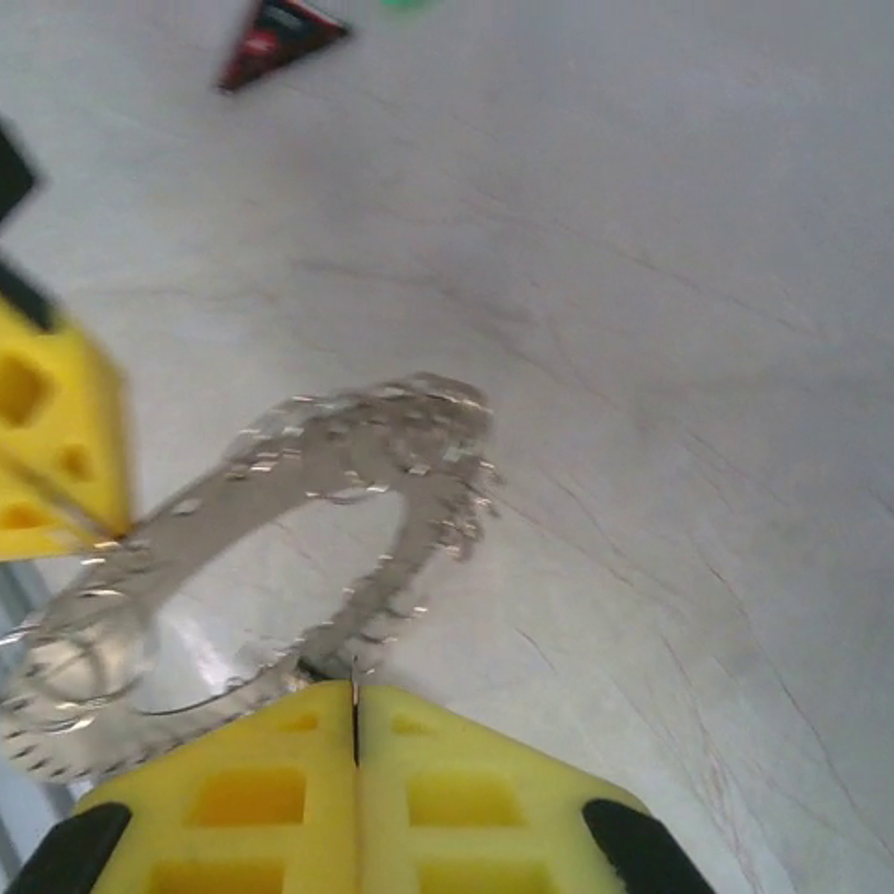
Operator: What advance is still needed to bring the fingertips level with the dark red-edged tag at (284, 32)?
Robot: 32.9 centimetres
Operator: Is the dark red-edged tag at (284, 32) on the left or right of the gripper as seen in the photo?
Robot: Left
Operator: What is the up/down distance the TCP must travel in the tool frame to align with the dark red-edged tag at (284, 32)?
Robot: Up 9.8 centimetres
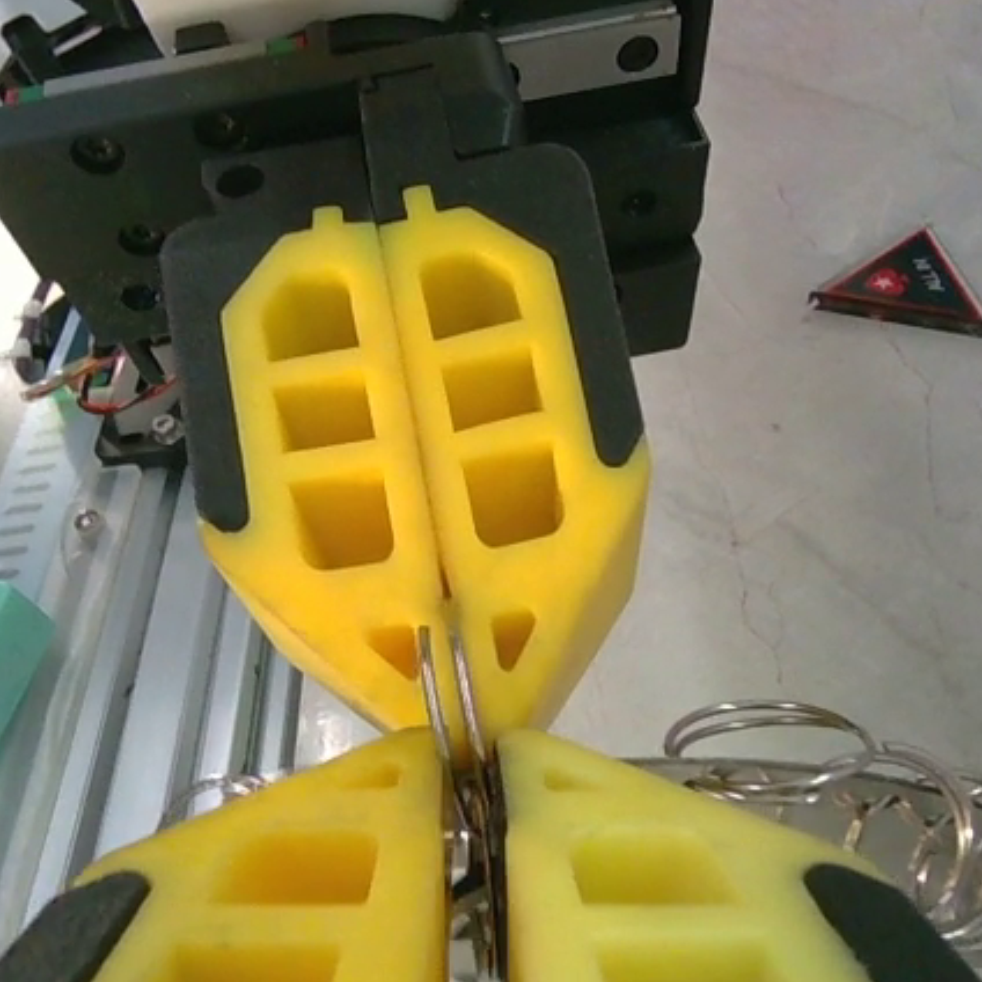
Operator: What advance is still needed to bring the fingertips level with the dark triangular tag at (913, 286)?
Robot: 28.4 centimetres
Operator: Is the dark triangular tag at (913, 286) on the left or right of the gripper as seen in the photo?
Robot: Right
